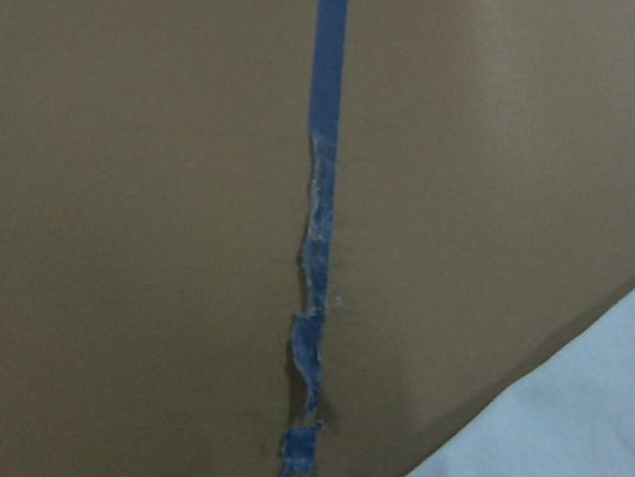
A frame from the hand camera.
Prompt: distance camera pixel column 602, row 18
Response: Around 21.5 cm.

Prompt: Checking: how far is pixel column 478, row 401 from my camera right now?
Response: Around 18.1 cm.

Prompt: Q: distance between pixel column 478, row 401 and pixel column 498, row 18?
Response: Around 13.0 cm.

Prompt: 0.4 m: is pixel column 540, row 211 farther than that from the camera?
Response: No.

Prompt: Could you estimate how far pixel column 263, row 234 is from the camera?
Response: Around 18.5 cm.

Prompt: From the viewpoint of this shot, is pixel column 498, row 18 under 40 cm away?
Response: Yes.

